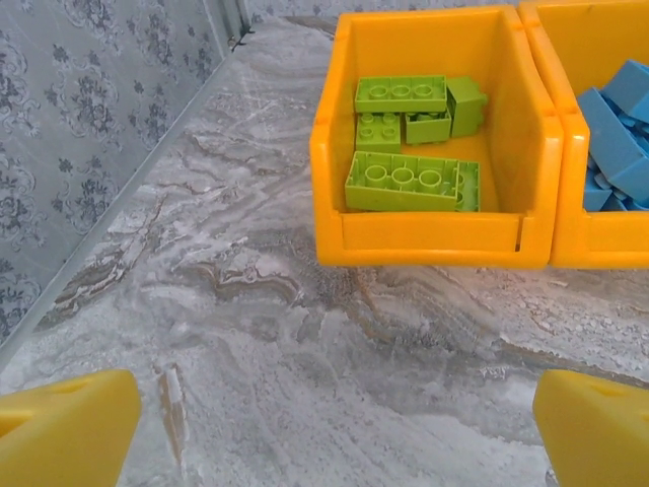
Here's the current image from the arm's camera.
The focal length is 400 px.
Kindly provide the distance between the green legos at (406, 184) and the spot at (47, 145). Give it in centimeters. roughly 28.4 centimeters
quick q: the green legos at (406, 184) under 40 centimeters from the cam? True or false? True.
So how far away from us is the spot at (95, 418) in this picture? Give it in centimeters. 7.9 centimeters.
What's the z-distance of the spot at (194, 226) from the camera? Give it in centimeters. Looks like 28.4 centimeters.
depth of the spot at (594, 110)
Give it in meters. It's about 0.226 meters away.
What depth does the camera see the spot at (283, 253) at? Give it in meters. That's 0.260 meters.
